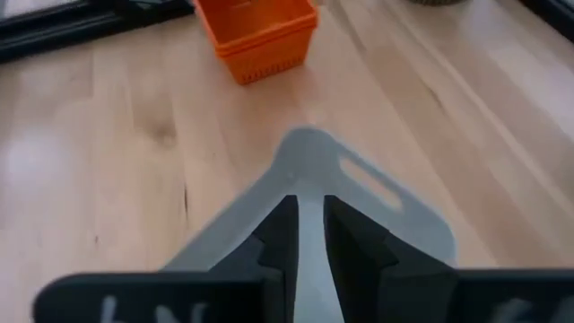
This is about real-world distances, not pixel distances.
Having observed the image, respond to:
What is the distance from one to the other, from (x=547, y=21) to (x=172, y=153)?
1.621 feet

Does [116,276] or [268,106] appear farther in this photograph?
[268,106]

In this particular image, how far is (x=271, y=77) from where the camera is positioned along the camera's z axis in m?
0.36

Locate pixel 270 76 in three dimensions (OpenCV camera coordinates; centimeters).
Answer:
(-2.4, -10.6, 35.7)

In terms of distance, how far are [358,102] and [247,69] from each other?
132 millimetres

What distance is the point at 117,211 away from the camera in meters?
0.28

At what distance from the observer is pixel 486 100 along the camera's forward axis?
317 mm

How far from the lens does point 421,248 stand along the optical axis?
0.803 feet

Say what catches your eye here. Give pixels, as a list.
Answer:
- orange basket [256, 31]

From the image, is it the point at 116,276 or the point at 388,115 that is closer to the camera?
the point at 116,276

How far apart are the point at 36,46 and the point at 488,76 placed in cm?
59.2

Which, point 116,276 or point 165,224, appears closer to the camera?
point 116,276

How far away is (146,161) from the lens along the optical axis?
308 millimetres

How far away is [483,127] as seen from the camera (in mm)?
297

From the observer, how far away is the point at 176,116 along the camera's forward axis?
0.34 meters

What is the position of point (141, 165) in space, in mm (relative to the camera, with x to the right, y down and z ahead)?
(-158, 3, 306)

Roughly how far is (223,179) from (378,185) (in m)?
0.15

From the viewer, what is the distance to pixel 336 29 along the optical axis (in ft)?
1.28
